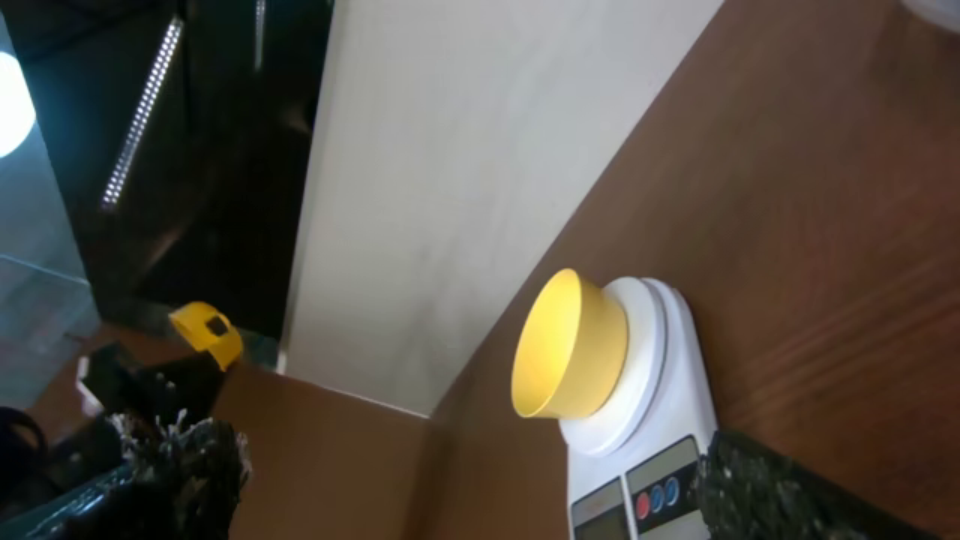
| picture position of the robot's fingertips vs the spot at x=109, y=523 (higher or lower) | higher |
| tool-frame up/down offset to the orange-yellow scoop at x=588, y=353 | 11.7 centimeters down |
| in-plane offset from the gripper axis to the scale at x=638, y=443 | 10.7 centimeters to the right, 16.8 centimeters down |
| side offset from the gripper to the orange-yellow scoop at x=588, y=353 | 7.4 centimeters to the right |
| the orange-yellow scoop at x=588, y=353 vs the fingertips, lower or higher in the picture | higher |
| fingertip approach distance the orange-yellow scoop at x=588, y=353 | 20.4 centimeters |
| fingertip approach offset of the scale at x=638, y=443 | 17.4 centimeters |
